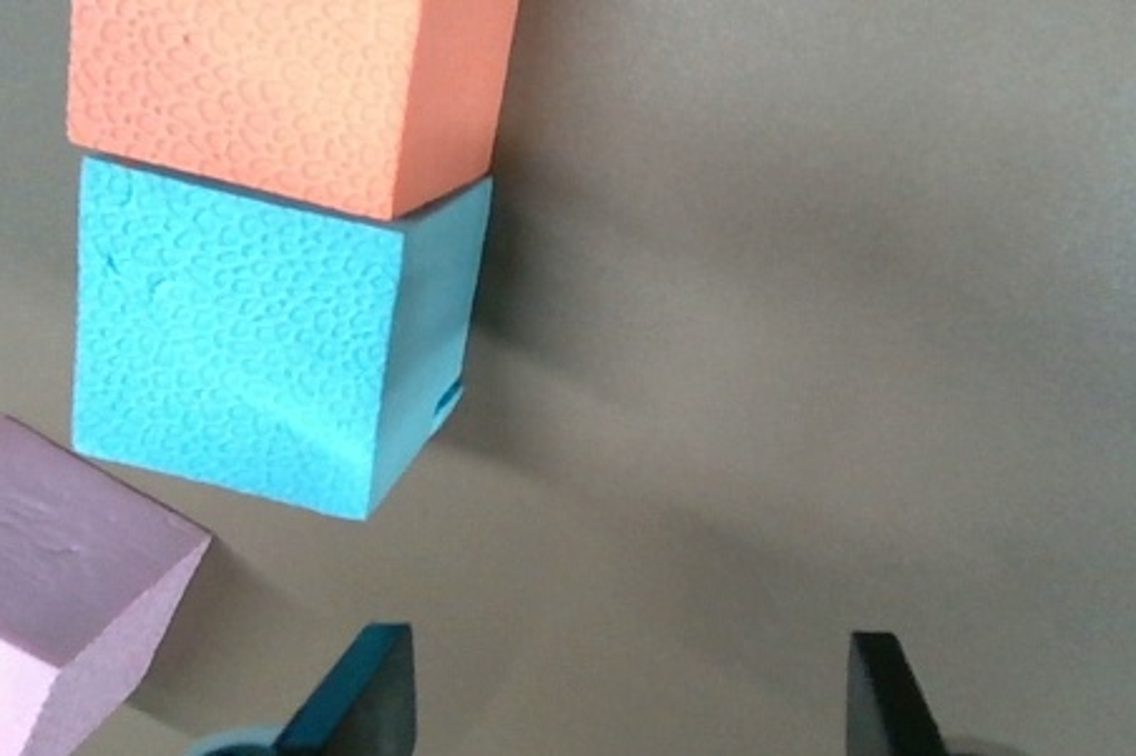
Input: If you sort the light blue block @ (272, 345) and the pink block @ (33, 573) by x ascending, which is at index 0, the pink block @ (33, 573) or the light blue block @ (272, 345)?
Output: the pink block
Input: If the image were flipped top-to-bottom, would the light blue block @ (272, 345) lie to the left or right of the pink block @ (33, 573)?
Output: right
